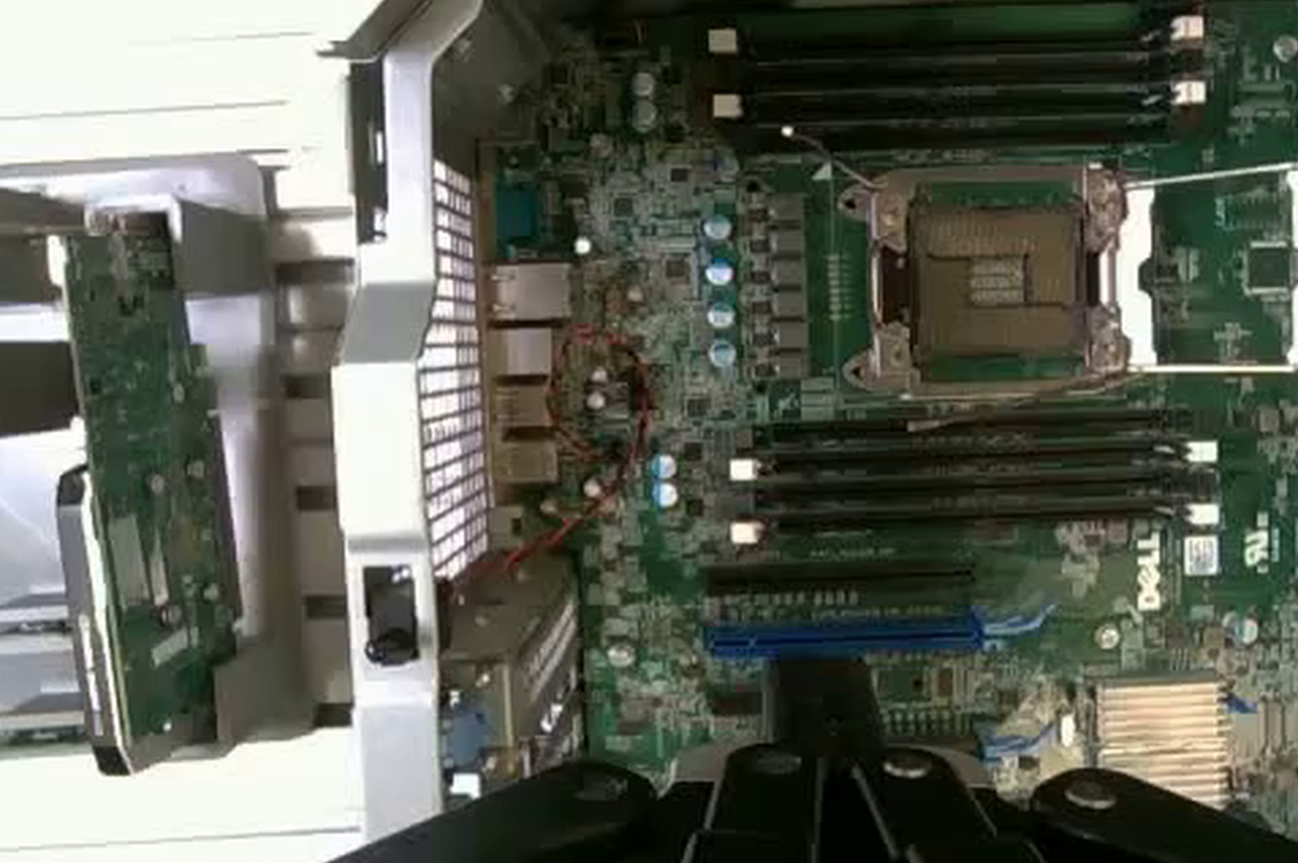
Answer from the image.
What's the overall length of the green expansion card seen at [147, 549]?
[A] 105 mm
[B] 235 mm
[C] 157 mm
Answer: C
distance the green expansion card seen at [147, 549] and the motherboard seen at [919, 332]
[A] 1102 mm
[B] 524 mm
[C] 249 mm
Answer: C
